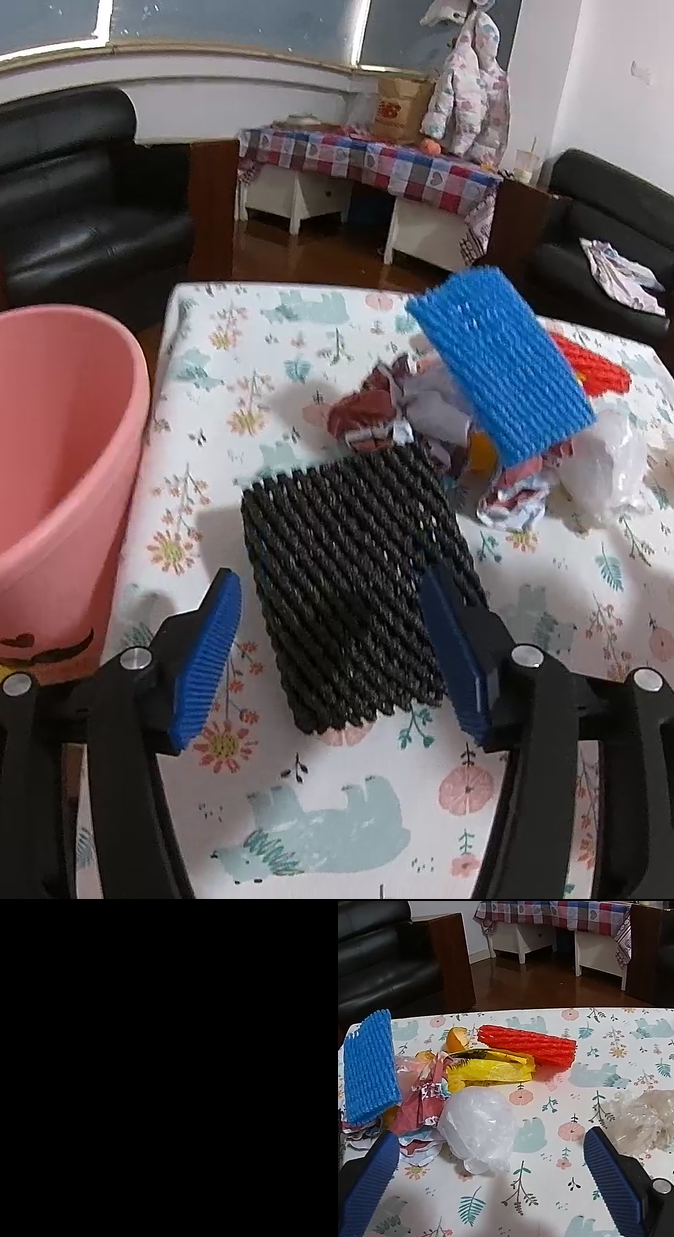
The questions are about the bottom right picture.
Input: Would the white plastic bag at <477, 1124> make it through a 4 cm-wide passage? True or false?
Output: false
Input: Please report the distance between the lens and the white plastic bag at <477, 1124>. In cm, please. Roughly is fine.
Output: 18 cm.
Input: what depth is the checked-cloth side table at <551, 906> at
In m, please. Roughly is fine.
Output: Roughly 1.48 m.
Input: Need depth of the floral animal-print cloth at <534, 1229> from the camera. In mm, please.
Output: 152 mm.
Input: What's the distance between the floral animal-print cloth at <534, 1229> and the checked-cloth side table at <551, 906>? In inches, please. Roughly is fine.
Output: Looks like 69 in.
